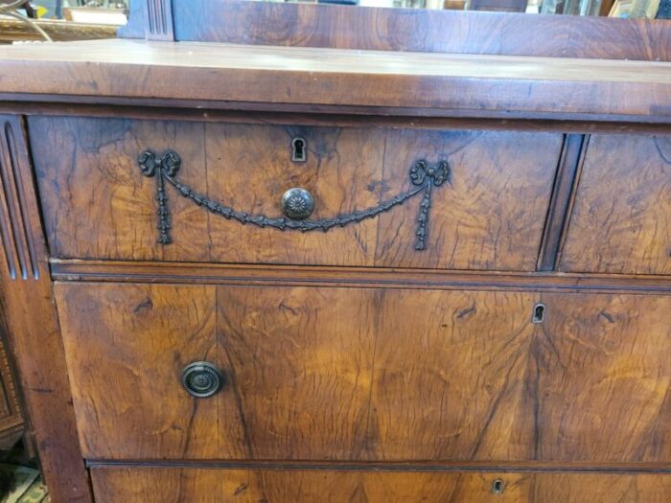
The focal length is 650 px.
the depth at the surface at x=293, y=16 (mm)? The camera's distance to the surface at x=293, y=16 comes out to 890mm.
I'm checking: the round brass knob at x=201, y=379 further than 500mm from the camera? (Y/N) Y.
Please compute the straight-line distance between the round brass knob at x=201, y=379 and the decorative bow-shaped metal ornament at x=325, y=224. Report lengths in mm. Straight-line distance, the round brass knob at x=201, y=379 to the decorative bow-shaped metal ornament at x=325, y=224: 220mm.
Checking: how far is the vertical wooden molding at x=560, y=201 from my camera right now (mm)? The range from the camera to the vertical wooden molding at x=560, y=201 is 639mm.
From this vantage point, how far off is the burl wood veneer drawer front at x=255, y=178 (mm)? The burl wood veneer drawer front at x=255, y=178 lies at roughly 623mm from the camera.
depth of the decorative bow-shaped metal ornament at x=325, y=224
Report lengths in mm. The depth at the decorative bow-shaped metal ornament at x=325, y=224 is 640mm.
Distance of the surface at x=604, y=260 from camera < 400mm? (Y/N) N.
Estimate depth: the surface at x=551, y=277. Report lengths in mm. The depth at the surface at x=551, y=277 is 670mm.
